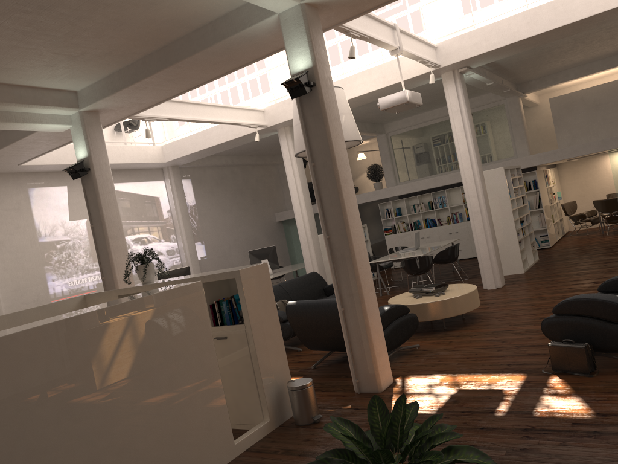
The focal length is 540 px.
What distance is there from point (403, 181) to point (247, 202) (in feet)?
19.6

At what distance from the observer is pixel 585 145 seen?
1564 cm

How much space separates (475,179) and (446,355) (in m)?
5.50

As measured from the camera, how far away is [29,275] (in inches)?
523

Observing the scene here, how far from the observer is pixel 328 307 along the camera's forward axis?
7.77m

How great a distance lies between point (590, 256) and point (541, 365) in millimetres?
8535

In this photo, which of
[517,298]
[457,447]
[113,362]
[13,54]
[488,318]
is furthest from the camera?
[517,298]

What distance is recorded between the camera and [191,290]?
5.54 meters

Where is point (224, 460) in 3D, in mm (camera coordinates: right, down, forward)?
(-873, 2369, 5551)

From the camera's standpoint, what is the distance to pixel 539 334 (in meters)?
7.90

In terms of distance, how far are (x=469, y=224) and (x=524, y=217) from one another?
3.70m

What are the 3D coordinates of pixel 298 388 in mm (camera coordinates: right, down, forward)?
(-122, 1801, 6180)

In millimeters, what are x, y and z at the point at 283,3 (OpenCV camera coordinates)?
(-309, -2816, 6598)

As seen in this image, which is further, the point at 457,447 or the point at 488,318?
the point at 488,318

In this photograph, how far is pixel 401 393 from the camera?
261 inches

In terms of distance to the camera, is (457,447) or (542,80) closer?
(457,447)

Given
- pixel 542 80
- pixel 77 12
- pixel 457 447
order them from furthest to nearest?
1. pixel 542 80
2. pixel 77 12
3. pixel 457 447

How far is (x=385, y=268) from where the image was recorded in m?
14.8

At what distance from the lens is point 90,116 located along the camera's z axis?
9462 mm

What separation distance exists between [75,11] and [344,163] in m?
3.74

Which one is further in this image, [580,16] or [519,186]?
[519,186]

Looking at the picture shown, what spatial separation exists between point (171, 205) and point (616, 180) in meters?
13.6

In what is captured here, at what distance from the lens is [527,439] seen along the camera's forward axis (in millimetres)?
4777
